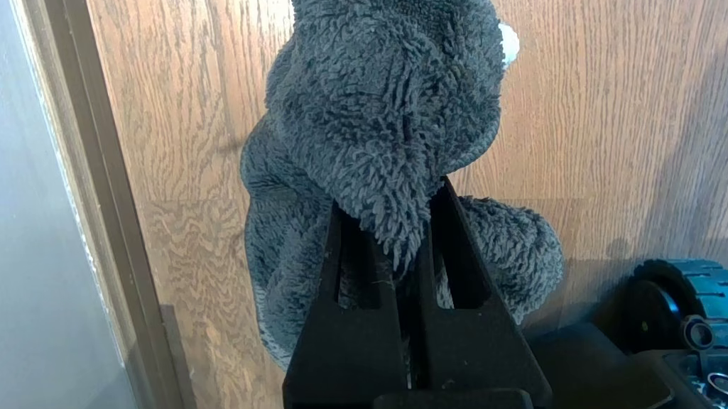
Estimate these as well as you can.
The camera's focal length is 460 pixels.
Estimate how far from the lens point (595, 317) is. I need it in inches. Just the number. 23.2
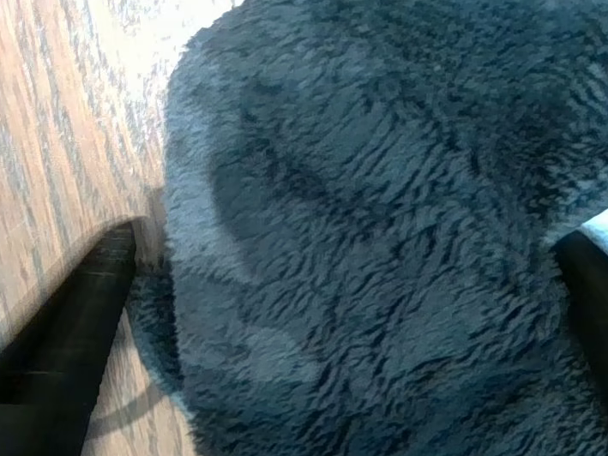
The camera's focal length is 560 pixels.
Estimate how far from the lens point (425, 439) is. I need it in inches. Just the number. 4.6
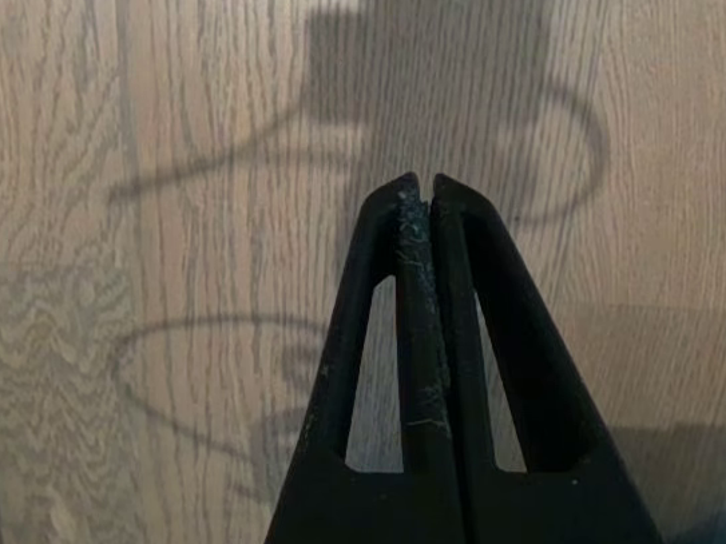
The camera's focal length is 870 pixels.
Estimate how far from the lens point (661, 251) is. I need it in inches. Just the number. 20.1
